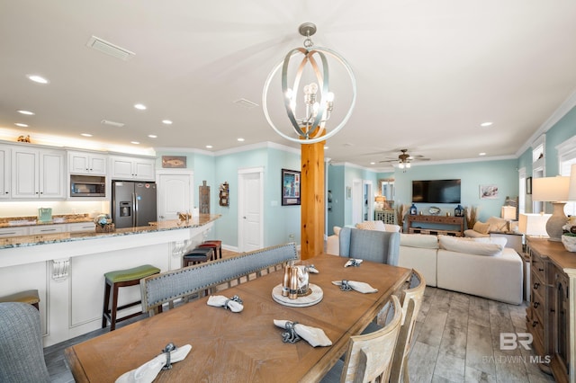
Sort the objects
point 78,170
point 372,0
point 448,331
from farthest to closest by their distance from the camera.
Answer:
point 78,170 → point 448,331 → point 372,0

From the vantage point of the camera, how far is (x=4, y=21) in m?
1.58

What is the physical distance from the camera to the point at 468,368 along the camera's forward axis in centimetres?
199

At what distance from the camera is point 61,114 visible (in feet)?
11.3

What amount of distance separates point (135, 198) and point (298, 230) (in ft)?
12.0

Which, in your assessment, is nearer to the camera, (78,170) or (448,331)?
(448,331)

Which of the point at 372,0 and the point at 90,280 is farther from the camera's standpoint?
the point at 90,280

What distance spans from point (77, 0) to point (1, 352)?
1.76 metres

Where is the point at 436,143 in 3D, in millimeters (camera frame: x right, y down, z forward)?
(3182, -1029, 5297)

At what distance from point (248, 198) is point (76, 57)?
3912mm

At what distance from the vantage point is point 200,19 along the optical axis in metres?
1.60

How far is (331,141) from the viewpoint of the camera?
509 cm

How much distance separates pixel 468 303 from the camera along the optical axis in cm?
314

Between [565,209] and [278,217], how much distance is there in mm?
4484

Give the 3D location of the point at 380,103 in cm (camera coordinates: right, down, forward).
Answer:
(114, -109, 307)

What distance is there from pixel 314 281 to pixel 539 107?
376cm

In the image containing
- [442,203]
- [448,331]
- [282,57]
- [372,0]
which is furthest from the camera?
[442,203]

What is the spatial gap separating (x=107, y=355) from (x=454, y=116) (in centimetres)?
435

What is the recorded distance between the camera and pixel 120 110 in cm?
326

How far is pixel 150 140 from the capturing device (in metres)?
5.08

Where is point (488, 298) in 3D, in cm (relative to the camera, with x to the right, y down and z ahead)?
(261, 140, 323)

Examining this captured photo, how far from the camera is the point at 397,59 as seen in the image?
2080 mm
